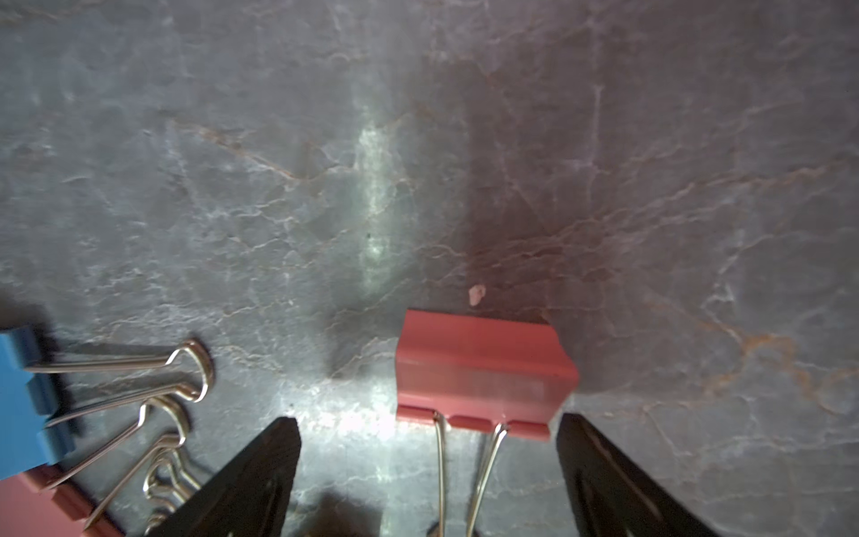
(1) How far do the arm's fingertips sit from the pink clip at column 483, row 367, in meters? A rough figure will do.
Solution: about 0.03 m
